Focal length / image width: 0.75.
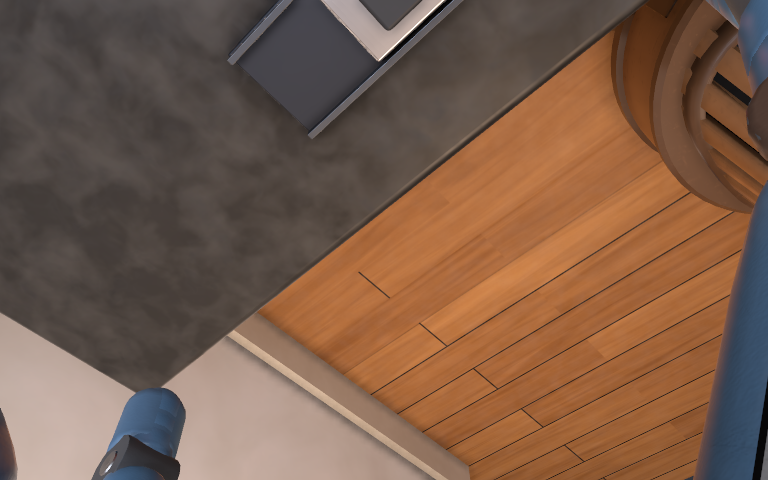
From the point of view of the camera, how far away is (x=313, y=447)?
1642 mm

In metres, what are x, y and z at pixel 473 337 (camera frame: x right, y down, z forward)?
(0.273, 0.298, 1.782)

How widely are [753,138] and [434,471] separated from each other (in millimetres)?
2047

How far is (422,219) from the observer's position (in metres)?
1.547

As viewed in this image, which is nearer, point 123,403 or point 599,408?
point 123,403

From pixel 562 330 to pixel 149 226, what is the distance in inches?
57.05

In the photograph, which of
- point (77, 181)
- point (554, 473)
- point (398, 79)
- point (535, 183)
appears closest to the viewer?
point (398, 79)

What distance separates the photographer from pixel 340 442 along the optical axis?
1.742 metres

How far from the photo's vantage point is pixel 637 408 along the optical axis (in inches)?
76.95

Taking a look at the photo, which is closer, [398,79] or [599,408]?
[398,79]

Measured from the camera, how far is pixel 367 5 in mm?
416

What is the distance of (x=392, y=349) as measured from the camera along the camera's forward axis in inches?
71.43

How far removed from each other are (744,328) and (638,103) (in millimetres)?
1273

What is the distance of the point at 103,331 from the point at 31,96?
0.268 metres

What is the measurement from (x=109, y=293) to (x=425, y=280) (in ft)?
3.693

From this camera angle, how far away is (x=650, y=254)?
160.2cm

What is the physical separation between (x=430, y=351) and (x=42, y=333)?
1305 millimetres

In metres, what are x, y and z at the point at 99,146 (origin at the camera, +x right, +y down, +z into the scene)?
(-0.253, -0.083, 0.519)

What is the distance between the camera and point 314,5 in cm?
44.3

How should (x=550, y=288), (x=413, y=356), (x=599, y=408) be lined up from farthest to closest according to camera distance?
1. (x=599, y=408)
2. (x=413, y=356)
3. (x=550, y=288)

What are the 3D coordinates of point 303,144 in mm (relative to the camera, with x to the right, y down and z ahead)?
(-71, -84, 516)

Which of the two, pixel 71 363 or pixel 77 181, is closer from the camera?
pixel 77 181

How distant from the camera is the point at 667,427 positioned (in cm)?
200.7
